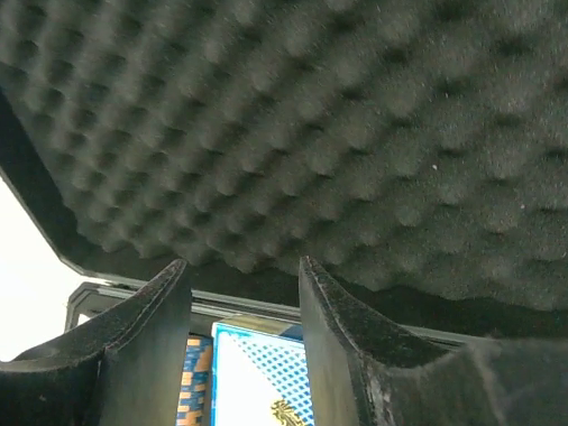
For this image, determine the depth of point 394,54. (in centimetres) 14.3 cm
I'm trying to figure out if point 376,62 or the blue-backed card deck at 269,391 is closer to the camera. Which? point 376,62
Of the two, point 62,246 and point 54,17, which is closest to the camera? point 54,17
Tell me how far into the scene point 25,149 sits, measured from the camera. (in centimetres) 22.9 cm
